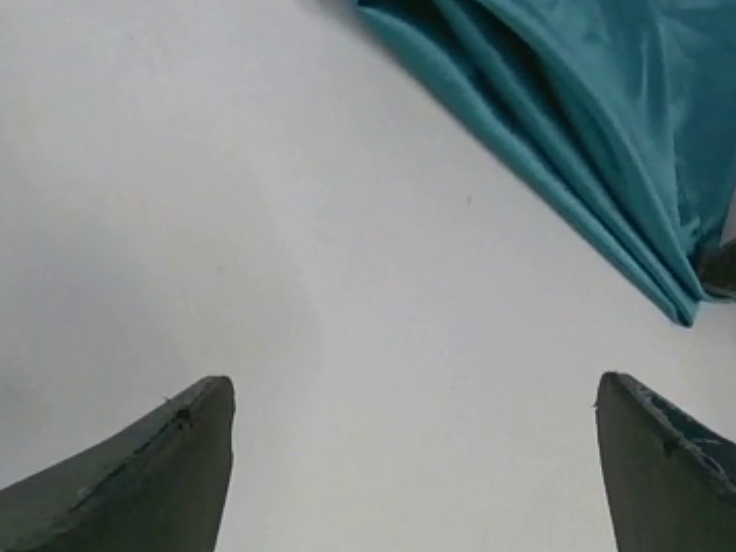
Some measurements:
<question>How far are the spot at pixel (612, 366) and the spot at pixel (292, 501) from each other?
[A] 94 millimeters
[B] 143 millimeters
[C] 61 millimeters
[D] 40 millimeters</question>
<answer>B</answer>
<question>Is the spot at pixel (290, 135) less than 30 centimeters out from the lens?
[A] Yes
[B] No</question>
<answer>A</answer>
